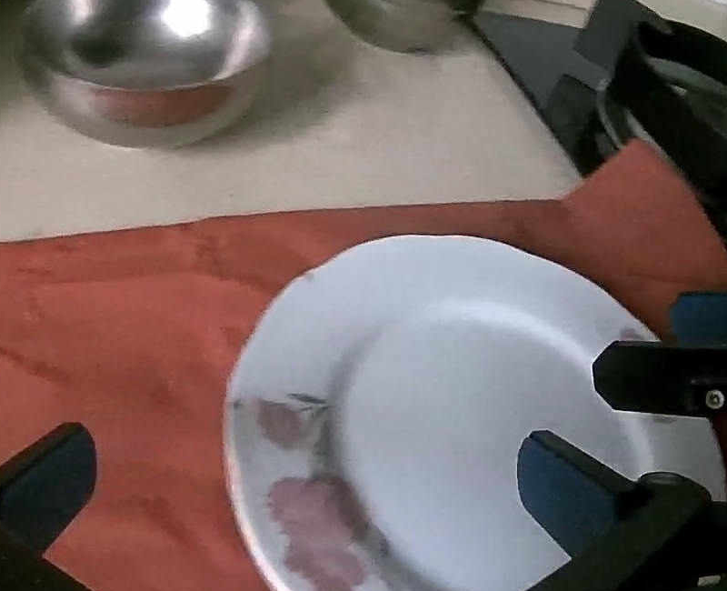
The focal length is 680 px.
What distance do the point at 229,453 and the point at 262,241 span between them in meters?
0.104

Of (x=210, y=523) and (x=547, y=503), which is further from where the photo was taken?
(x=210, y=523)

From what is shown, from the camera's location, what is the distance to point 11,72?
30.7 centimetres

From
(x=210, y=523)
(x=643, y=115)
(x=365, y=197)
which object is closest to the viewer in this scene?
(x=210, y=523)

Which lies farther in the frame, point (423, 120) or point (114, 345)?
point (423, 120)

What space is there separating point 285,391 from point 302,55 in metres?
0.225

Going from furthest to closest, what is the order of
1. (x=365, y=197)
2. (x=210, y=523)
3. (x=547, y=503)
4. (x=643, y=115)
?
1. (x=643, y=115)
2. (x=365, y=197)
3. (x=210, y=523)
4. (x=547, y=503)

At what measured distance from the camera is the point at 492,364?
0.818 ft

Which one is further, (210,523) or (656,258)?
(656,258)

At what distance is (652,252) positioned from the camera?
1.029ft

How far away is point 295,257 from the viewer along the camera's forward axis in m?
0.270

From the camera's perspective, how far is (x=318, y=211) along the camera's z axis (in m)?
0.289

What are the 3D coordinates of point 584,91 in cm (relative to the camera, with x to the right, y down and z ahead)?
(14.9, -13.4, 42.7)

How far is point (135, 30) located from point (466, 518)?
10.79 inches

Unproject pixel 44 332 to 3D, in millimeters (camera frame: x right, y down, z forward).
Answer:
(-110, 13, 220)

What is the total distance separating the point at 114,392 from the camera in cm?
20.8

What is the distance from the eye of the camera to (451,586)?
0.633 ft

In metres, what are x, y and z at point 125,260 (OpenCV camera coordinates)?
(-0.091, -0.013, 0.251)

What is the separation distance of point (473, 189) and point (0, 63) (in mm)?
255

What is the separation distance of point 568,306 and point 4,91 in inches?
11.12

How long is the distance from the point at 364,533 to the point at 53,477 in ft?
0.354

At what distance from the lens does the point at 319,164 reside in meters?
0.311

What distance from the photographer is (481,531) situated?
20.7 cm
